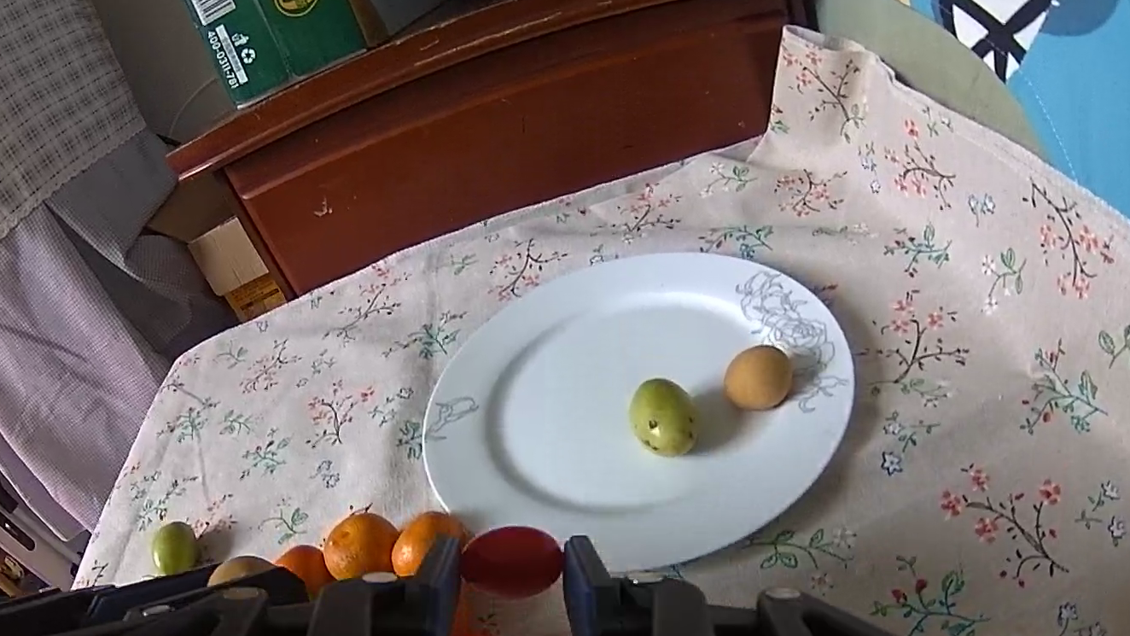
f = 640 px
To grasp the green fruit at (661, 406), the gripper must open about 3 centimeters.
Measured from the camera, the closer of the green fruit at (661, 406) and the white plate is the green fruit.
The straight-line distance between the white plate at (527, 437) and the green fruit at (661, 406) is 7 centimeters.
